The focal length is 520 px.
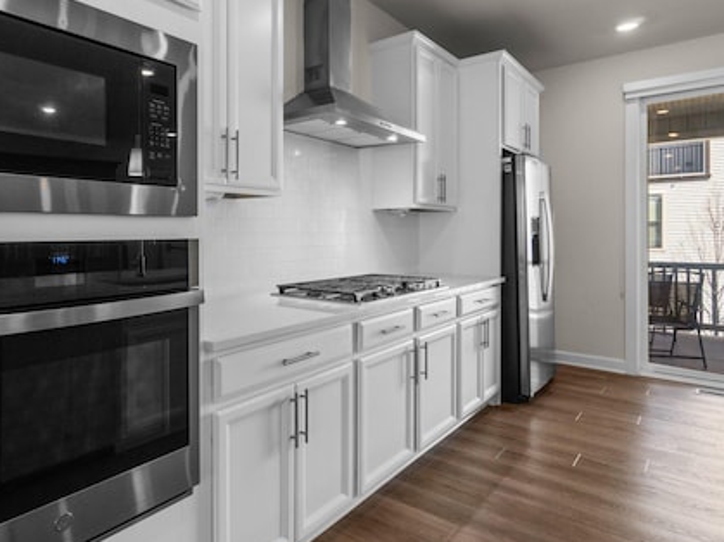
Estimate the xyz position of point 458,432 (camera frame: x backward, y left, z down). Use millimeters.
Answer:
(-3313, -567, 976)

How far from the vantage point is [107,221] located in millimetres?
1128

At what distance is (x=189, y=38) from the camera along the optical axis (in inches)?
51.1

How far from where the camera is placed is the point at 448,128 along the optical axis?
3.79m

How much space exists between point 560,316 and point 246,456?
13.2 feet

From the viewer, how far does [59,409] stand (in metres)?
1.04

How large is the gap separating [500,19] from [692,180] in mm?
2151

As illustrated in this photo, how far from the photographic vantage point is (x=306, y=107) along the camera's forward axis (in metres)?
2.41

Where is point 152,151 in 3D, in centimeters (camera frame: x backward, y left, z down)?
(-120, 52, -30)

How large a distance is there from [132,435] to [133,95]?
82 centimetres

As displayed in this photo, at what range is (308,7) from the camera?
273cm

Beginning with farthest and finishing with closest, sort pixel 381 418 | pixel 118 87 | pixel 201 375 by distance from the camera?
pixel 381 418, pixel 201 375, pixel 118 87

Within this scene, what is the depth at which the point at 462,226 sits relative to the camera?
12.9 feet

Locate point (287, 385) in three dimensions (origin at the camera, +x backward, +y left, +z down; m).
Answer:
(-1.80, 0.27, 0.40)

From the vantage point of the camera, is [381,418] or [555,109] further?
[555,109]

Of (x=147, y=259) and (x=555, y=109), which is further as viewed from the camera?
(x=555, y=109)

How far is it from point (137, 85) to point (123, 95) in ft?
0.16

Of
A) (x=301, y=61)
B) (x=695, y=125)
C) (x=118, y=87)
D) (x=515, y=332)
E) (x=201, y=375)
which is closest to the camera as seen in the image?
(x=118, y=87)

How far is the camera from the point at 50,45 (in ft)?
3.22

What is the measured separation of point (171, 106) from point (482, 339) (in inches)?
107

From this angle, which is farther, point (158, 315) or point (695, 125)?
point (695, 125)

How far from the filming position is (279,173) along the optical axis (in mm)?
2102

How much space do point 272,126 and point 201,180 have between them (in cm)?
80
